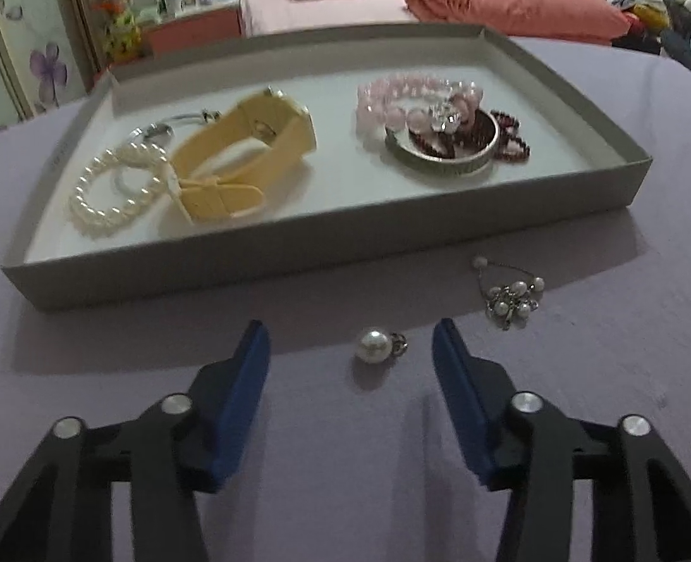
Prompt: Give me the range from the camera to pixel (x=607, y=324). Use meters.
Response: 0.139 m

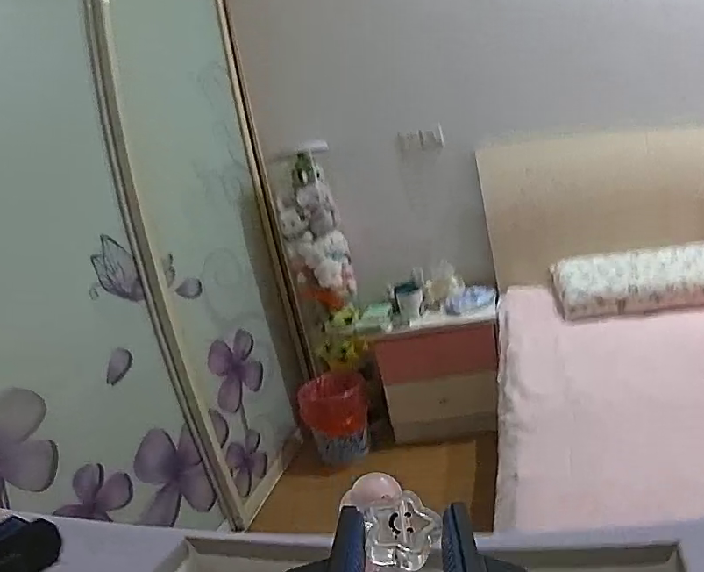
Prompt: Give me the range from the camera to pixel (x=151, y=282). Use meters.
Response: 1.530 m

